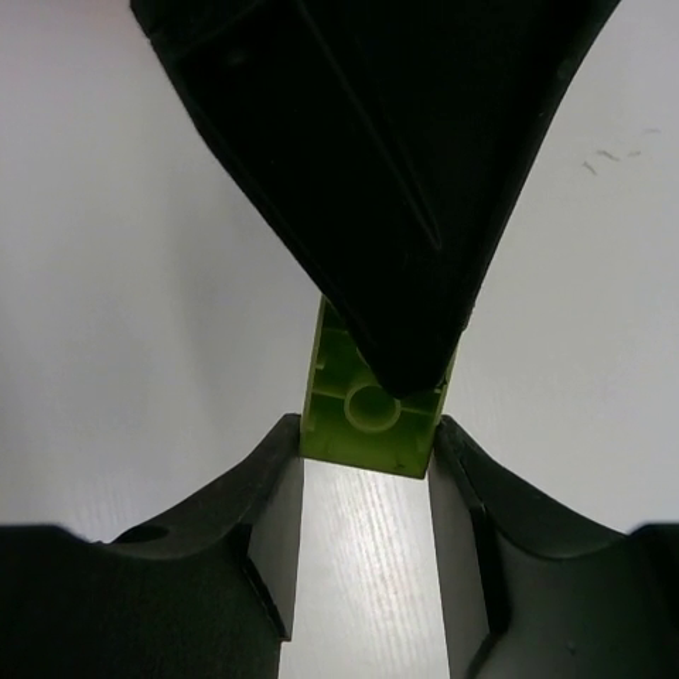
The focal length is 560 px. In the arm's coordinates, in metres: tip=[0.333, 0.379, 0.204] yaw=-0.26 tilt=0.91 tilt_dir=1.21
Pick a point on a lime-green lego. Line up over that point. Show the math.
Lime-green lego: at (357, 425)
Where the gripper would land: (367, 427)
Offset right in the picture ~ -0.005 m
Offset up in the picture ~ 0.003 m
Picture right, in the arm's axes = (cos(yaw), sin(yaw)) = (cos(-0.26), sin(-0.26)) = (0.966, -0.257)
Picture up, in the arm's axes = (-sin(yaw), cos(yaw)) = (0.257, 0.966)
Move = offset right * picture right + offset up * picture up = -0.005 * (0.966, -0.257) + 0.003 * (0.257, 0.966) = (-0.004, 0.004) m
New position = tip + move = (0.333, 0.379) + (-0.004, 0.004) = (0.329, 0.383) m
Length of the move = sqrt((-0.004)**2 + 0.004**2) = 0.006 m
Lined up before the move (within 0.02 m)? 0.006 < 0.02, so yes
